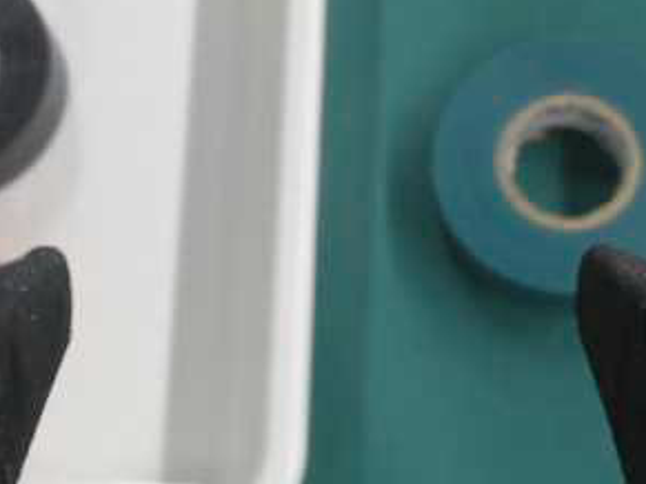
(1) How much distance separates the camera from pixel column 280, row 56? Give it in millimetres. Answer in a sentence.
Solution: The range from the camera to pixel column 280, row 56 is 367 millimetres.
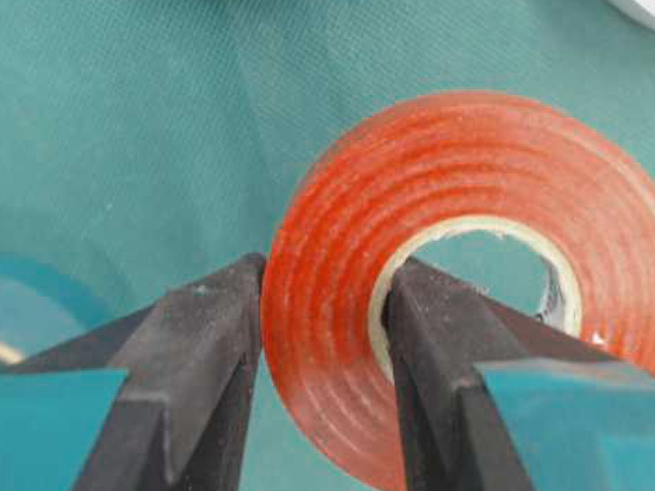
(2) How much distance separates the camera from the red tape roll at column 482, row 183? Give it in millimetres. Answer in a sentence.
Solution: The range from the camera to the red tape roll at column 482, row 183 is 136 millimetres.
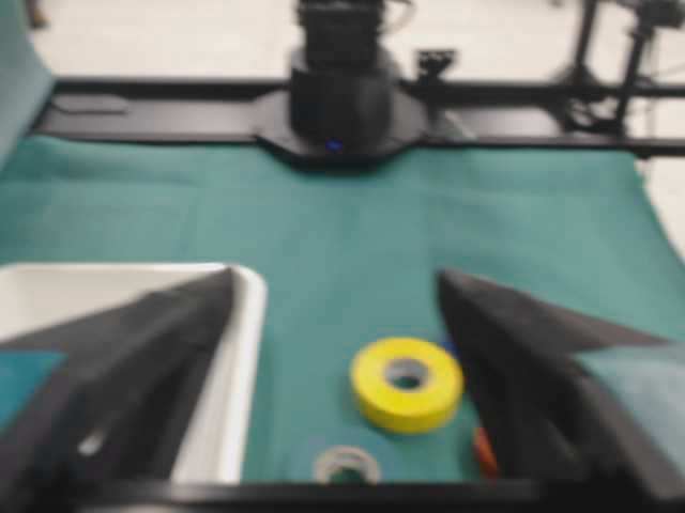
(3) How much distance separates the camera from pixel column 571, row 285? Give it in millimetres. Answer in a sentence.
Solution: The range from the camera to pixel column 571, row 285 is 616 millimetres.
